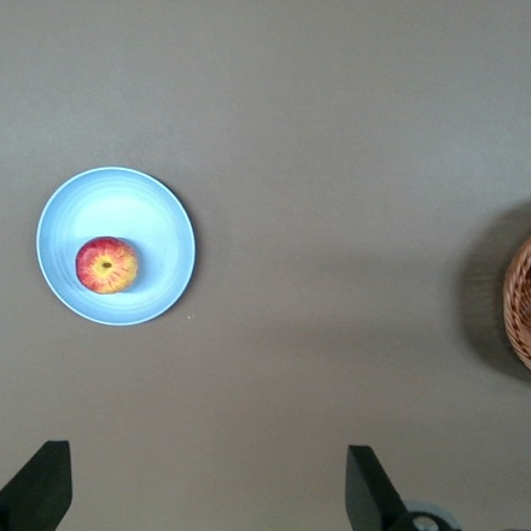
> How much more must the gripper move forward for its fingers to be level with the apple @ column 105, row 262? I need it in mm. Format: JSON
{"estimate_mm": 393}
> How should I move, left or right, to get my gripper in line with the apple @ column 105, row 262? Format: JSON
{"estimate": "left"}
